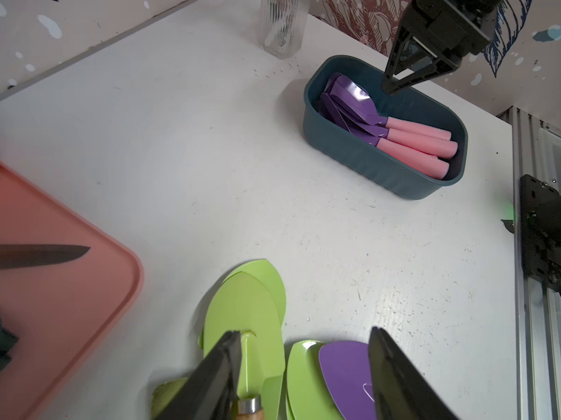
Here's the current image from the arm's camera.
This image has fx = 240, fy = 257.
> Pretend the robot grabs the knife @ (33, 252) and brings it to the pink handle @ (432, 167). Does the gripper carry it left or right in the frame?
right
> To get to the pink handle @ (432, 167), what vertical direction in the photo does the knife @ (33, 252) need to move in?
up
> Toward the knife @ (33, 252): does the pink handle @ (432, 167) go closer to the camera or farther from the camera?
closer
